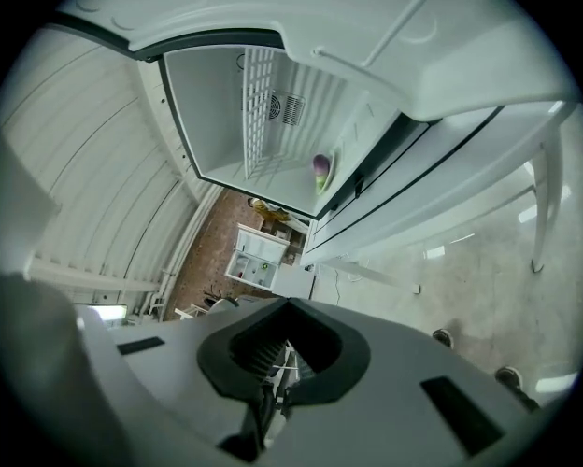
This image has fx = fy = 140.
eggplant position in the image = (321, 167)
